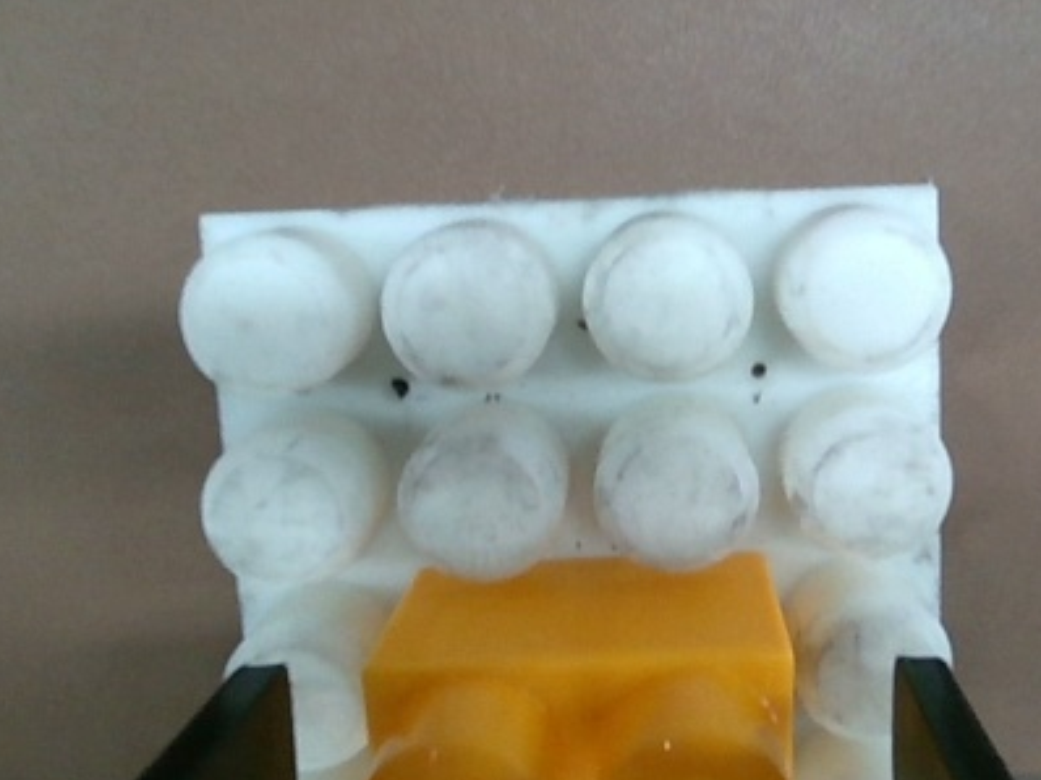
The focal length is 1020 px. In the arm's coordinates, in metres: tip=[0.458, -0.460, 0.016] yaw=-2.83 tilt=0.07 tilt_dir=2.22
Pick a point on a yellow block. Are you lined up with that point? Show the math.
Yellow block: at (576, 702)
Spot straight below the gripper: (598, 680)
Error right in the picture ≈ -0.002 m
Error up in the picture ≈ 0.007 m (measured in the arm's xy plane; from this camera angle, the point appears below the landing spot)
Picture right, in the arm's axes = (cos(yaw), sin(yaw)) = (cos(-2.83), sin(-2.83)) = (-0.952, -0.307)
Picture up, in the arm's axes = (-sin(yaw), cos(yaw)) = (0.307, -0.952)
Move = error right · picture right + error up · picture up = -0.002 · (-0.952, -0.307) + 0.007 · (0.307, -0.952) = (0.004, -0.006) m
New position = tip + move = (0.458, -0.460) + (0.004, -0.006) = (0.462, -0.466) m
Length of the move = √(0.004² + (-0.006)²) = 0.007 m
Lined up (within 0.02 m)? 0.007 < 0.02, so yes
